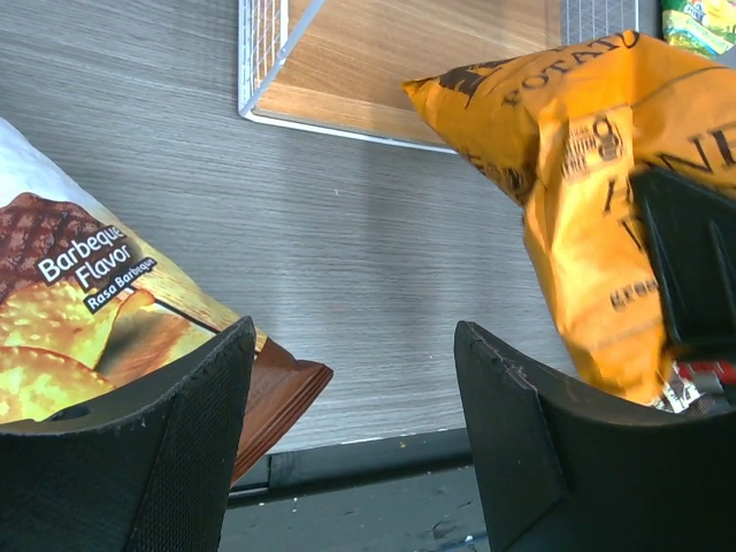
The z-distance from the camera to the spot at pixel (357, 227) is 320 millimetres.
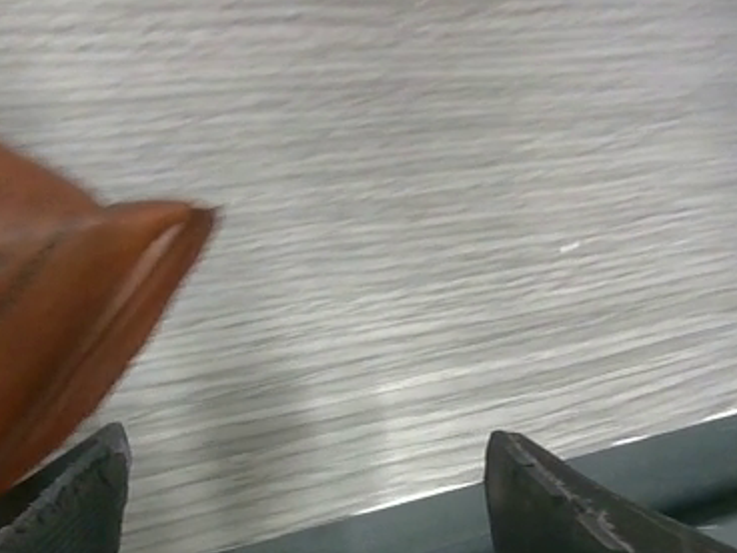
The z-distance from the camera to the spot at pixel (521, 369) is 212 millimetres.
